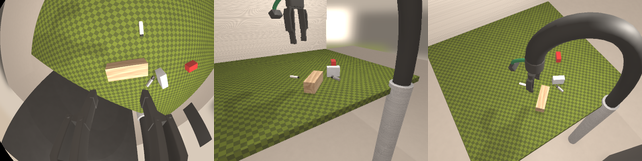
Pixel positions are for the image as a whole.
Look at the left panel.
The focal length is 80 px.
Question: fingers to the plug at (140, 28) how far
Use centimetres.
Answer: Approximately 21.0 centimetres.

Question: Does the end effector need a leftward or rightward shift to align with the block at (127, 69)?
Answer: Right.

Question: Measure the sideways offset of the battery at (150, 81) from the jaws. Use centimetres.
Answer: 12.6 centimetres to the right.

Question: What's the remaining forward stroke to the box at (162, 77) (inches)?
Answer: Approximately 5.5 inches.

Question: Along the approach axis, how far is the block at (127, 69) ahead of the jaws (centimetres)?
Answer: Approximately 14.1 centimetres.

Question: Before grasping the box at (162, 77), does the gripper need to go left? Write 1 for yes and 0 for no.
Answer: 0

